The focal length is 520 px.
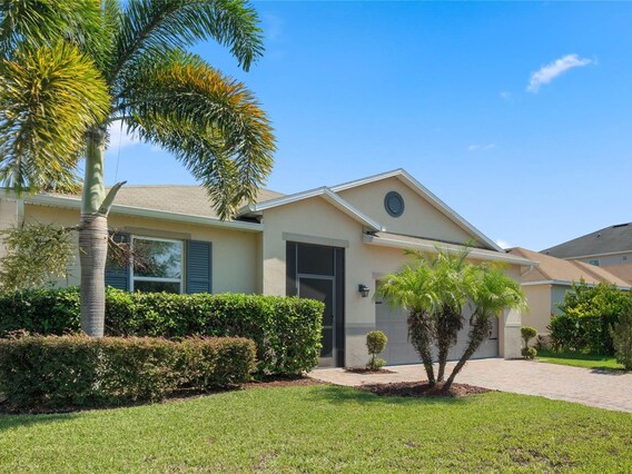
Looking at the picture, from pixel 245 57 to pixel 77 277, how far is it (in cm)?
584

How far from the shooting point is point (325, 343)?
14.8 metres

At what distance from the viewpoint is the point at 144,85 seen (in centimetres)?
992

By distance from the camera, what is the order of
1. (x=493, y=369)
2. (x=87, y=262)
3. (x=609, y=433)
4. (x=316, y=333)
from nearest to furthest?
(x=609, y=433)
(x=87, y=262)
(x=316, y=333)
(x=493, y=369)

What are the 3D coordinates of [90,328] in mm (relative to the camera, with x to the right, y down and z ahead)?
(-3888, 1586, 9085)

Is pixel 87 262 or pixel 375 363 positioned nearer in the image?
pixel 87 262

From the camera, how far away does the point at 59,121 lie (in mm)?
6358

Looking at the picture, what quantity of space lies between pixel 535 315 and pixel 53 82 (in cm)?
2427

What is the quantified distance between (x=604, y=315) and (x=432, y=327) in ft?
44.6

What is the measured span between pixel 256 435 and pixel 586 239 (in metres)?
43.3

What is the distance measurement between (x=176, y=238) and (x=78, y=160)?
10.3 ft

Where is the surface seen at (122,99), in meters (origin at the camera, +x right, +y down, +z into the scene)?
(-3.73, -2.66, 10.16)

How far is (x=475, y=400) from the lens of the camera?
32.0ft

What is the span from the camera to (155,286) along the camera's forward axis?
40.8ft

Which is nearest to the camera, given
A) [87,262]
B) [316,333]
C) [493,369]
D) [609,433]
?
[609,433]

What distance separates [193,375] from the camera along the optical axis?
9883mm

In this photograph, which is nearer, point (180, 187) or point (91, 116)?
point (91, 116)

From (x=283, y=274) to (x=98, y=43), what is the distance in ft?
23.4

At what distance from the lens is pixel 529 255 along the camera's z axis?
28.1 metres

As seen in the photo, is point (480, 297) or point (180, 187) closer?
point (480, 297)

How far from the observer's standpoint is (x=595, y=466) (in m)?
5.87

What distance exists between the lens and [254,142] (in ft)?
33.4

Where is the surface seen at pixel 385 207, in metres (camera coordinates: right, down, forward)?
(2.49, -1.05, 18.60)
